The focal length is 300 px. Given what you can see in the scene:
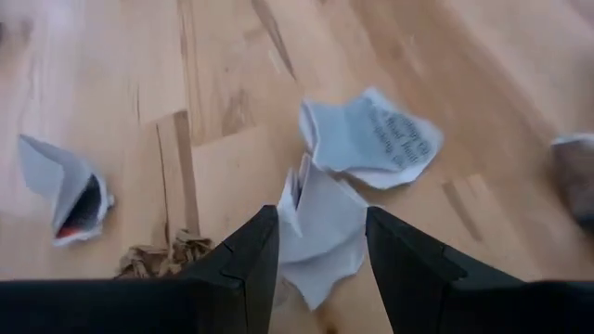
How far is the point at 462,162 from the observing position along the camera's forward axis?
137 millimetres

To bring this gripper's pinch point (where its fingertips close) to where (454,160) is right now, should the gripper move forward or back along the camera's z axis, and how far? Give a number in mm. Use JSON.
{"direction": "forward", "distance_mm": 29}

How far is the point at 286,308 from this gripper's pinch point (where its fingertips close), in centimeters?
4.7

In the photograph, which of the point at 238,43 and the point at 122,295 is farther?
the point at 238,43

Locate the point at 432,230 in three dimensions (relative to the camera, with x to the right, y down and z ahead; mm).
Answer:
(57, 26, 128)

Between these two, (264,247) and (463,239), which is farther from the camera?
(463,239)

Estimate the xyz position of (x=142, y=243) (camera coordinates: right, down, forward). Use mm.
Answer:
(-82, 38, 156)

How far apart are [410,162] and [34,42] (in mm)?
336

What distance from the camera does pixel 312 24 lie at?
19.7 centimetres

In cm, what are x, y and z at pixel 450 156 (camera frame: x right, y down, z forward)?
(7.0, -0.6, 13.9)

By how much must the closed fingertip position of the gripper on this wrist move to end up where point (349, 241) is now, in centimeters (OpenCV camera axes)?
(1.1, 1.1, 1.5)

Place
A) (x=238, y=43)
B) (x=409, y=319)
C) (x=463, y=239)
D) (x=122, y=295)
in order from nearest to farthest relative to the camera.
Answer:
1. (x=122, y=295)
2. (x=409, y=319)
3. (x=463, y=239)
4. (x=238, y=43)

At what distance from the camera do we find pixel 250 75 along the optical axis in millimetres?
190

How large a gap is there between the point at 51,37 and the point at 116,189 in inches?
7.67

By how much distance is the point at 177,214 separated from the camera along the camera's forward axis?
0.159 metres

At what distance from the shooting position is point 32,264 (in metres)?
0.166

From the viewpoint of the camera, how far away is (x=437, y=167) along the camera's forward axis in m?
0.139

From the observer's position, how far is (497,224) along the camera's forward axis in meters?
0.123

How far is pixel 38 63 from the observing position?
25.1 centimetres

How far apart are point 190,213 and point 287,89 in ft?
0.292

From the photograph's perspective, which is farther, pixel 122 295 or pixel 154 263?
pixel 154 263

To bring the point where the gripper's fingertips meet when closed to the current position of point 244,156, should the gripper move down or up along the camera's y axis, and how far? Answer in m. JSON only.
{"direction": "up", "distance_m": 0.027}

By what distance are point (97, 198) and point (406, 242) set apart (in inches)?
6.58

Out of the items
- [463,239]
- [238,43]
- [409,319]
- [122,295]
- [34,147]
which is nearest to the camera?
[122,295]

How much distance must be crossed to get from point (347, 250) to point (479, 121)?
9.0 centimetres

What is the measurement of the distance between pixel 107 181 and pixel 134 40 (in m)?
0.123

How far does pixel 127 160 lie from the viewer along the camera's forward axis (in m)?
0.183
